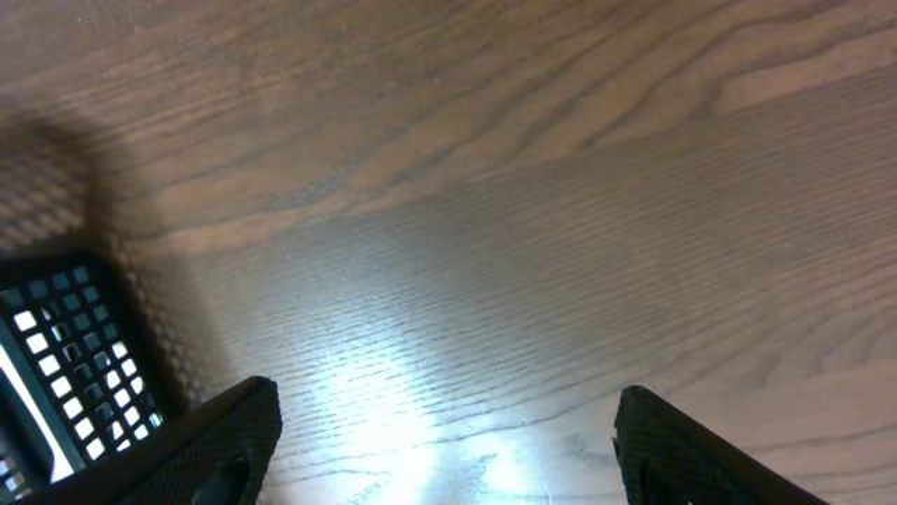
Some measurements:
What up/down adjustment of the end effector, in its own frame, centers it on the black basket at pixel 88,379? 9.2 cm down.
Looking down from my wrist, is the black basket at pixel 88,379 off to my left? Yes.
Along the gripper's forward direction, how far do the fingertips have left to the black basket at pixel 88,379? 11.8 cm.
